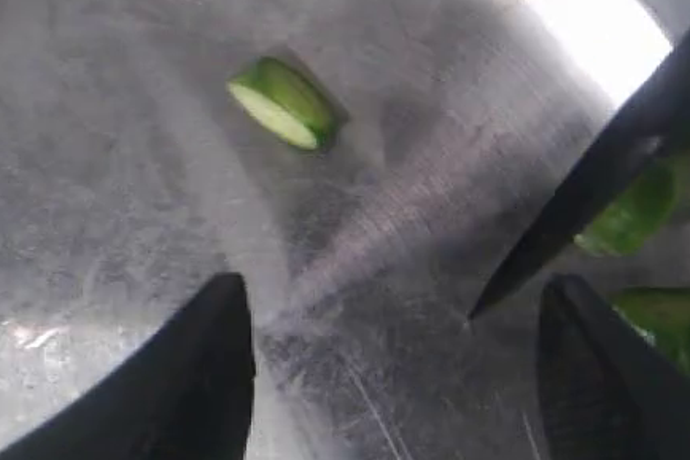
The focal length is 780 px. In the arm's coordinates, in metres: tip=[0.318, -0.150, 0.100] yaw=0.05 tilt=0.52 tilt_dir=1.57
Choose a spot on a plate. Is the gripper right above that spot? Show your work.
Plate: at (77, 169)
Where the gripper would land: (385, 299)
Offset right in the image: about -0.078 m
Offset up in the image: about 0.032 m
Image right, in the arm's axes = (cos(yaw), sin(yaw)) = (cos(0.05), sin(0.05)) = (0.999, 0.050)
Image up, in the arm's axes = (-sin(yaw), cos(yaw)) = (-0.050, 0.999)
Move = offset right * image right + offset up * image up = -0.078 * (0.999, 0.050) + 0.032 * (-0.050, 0.999) = (-0.080, 0.028) m
New position = tip + move = (0.318, -0.150) + (-0.080, 0.028) = (0.238, -0.122) m
Length of the move = sqrt((-0.080)^2 + 0.028^2) = 0.085 m
Lined up (within 0.02 m)? 0.085 >= 0.02, so no
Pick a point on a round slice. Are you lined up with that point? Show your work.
Round slice: at (271, 89)
Where the gripper would land: (385, 299)
Offset right in the image: about -0.028 m
Offset up in the image: about 0.048 m
Image right, in the arm's axes = (cos(yaw), sin(yaw)) = (cos(0.05), sin(0.05)) = (0.999, 0.050)
Image up, in the arm's axes = (-sin(yaw), cos(yaw)) = (-0.050, 0.999)
Move = offset right * image right + offset up * image up = -0.028 * (0.999, 0.050) + 0.048 * (-0.050, 0.999) = (-0.030, 0.047) m
New position = tip + move = (0.318, -0.150) + (-0.030, 0.047) = (0.288, -0.103) m
Length of the move = sqrt((-0.030)^2 + 0.047^2) = 0.056 m
Lined up (within 0.02 m)? 0.056 >= 0.02, so no
